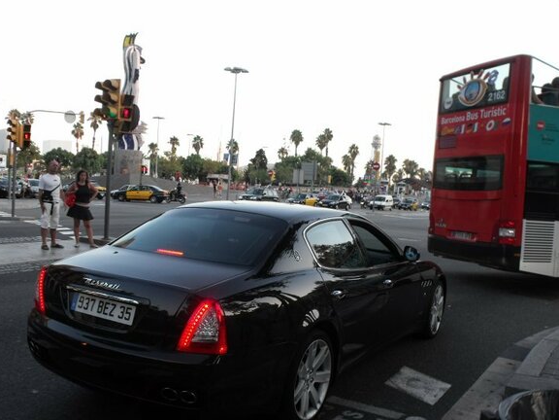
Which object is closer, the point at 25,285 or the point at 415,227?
the point at 25,285

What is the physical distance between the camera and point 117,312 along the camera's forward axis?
10.1 feet

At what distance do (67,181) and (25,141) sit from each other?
145 ft

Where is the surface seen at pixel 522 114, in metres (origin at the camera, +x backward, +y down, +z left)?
(-8.54, -1.54, -3.91)

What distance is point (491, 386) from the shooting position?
446 cm

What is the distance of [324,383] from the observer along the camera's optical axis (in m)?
3.66

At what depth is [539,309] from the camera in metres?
7.88

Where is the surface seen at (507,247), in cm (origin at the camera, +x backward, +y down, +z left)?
(-870, 61, -373)

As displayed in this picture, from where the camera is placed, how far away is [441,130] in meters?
10.2

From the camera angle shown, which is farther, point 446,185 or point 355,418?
point 446,185

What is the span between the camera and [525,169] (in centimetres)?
863

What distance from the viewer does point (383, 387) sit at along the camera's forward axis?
170 inches

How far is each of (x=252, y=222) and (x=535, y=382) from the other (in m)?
2.62

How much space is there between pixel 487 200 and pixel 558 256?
1.48 m

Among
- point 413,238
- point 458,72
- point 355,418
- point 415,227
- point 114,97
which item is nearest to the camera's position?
point 355,418

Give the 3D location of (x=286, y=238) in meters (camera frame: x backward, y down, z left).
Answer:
(-3.75, 0.20, -0.05)

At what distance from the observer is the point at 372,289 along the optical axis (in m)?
4.32

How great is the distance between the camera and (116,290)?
3.11 metres

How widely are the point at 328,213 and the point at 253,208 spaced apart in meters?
0.63

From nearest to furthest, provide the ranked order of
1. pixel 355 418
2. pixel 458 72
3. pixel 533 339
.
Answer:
1. pixel 355 418
2. pixel 533 339
3. pixel 458 72

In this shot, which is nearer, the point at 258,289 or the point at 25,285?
the point at 258,289

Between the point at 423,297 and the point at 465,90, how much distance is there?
569 cm

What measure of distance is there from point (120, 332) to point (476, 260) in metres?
7.55
